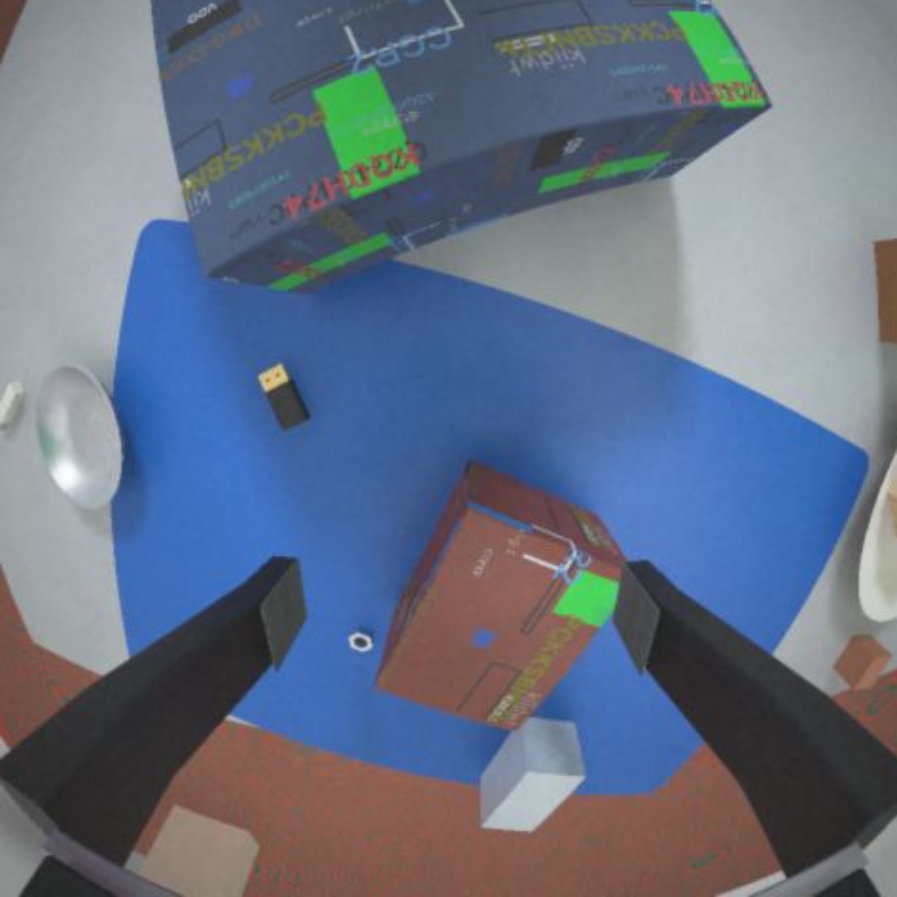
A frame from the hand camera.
I want to know how far the bowl at (80, 434) is from the camera. Use mm. -> 210 mm
From the wrist cam's point of view, where is the box at (500, 600) relative to the gripper's aim, horizontally and vertically, in mm? -> right: 15 mm, then down: 15 mm
Give the straight-line distance between the box at (426, 112) and the tool tip. Use mm. -> 143 mm
Find the left/right offset of the bowl at (80, 434) relative to the tips of the gripper. Use mm. -> left: 244 mm
